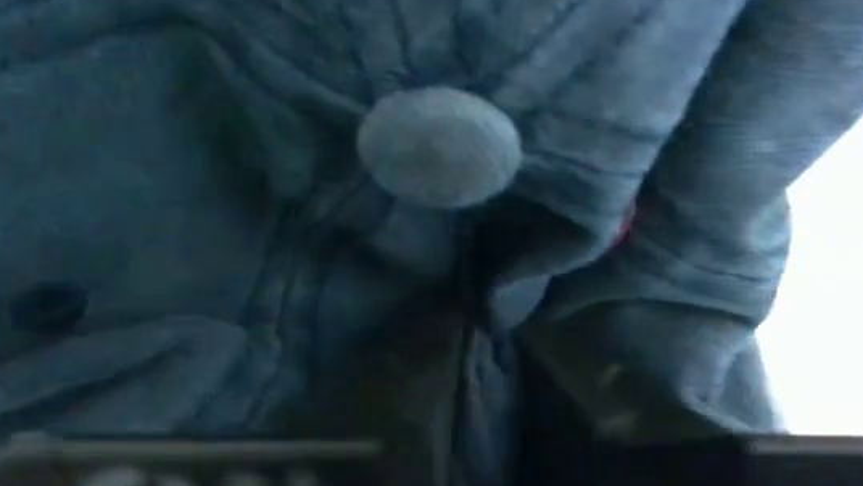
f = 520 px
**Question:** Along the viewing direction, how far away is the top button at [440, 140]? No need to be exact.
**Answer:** 3 in

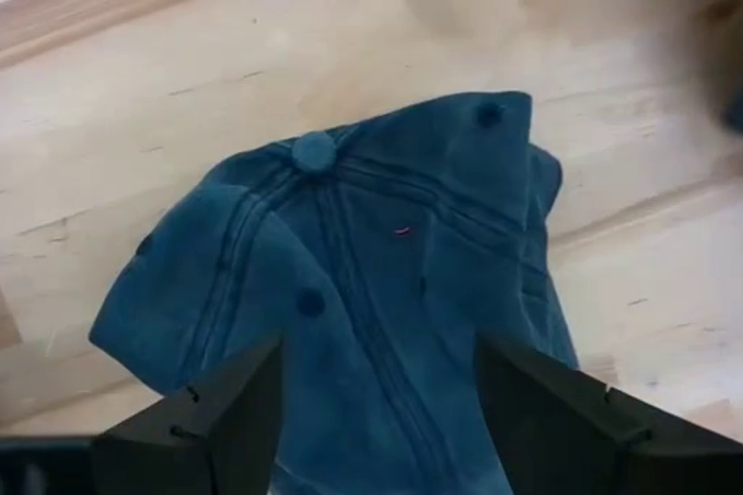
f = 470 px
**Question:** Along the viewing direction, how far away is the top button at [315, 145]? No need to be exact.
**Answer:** 8 in

